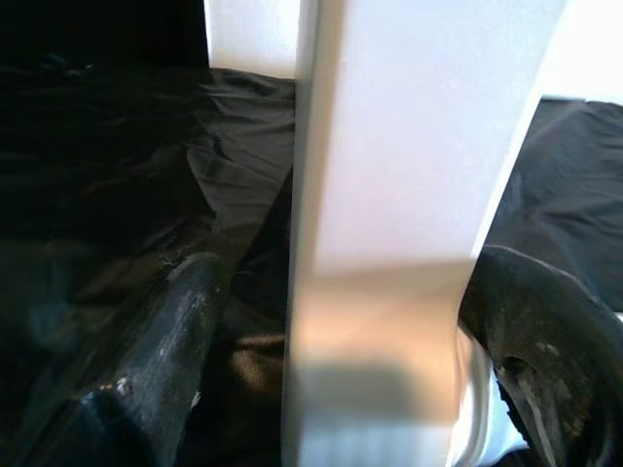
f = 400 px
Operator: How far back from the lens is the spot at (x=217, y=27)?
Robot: 54.4 cm
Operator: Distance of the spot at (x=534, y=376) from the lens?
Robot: 6.9 cm
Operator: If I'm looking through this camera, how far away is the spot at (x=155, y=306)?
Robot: 6.9 cm
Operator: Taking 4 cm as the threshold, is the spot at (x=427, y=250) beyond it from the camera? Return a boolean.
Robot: True
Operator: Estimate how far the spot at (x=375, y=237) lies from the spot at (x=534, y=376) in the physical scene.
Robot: 3.7 cm
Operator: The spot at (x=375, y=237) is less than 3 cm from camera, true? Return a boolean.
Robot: False
